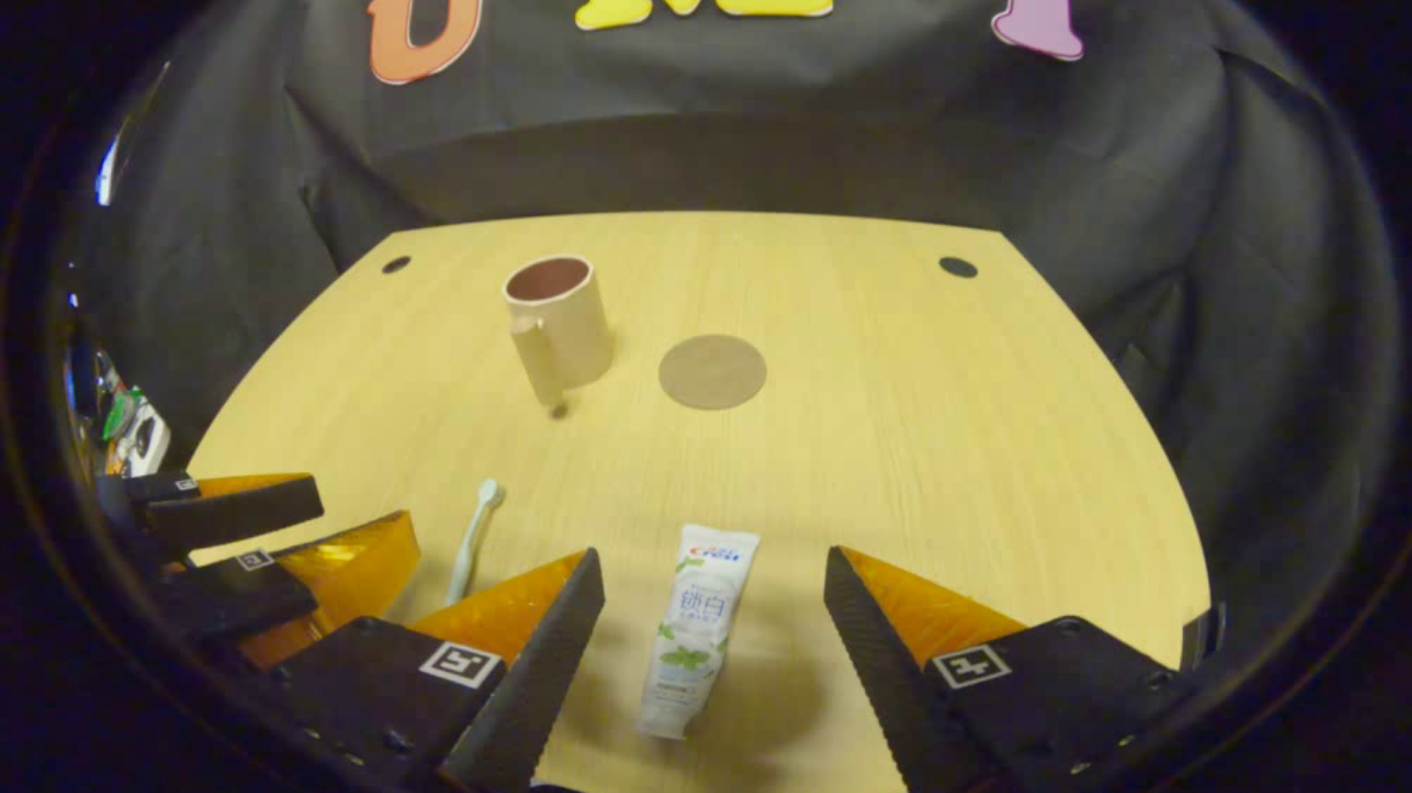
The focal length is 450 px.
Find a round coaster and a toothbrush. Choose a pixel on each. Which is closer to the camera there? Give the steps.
Round coaster: pixel (710, 370), depth ≈ 38.0 cm
Toothbrush: pixel (491, 492), depth ≈ 27.6 cm
Comparison: 27.6 < 38.0
Answer: toothbrush
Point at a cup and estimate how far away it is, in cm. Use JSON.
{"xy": [554, 366], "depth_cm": 32.1}
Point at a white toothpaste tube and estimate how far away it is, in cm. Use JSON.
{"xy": [716, 553], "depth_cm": 24.6}
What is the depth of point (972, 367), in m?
0.373
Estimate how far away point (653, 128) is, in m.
0.545
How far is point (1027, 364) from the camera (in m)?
0.373
